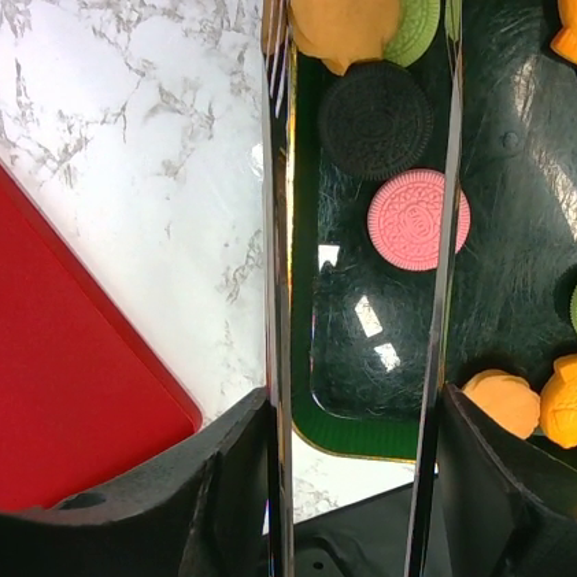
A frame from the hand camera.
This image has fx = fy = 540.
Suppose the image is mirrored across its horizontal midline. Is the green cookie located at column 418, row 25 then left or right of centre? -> right
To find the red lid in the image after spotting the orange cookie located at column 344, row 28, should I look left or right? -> left
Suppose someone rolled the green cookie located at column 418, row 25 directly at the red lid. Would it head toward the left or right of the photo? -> left
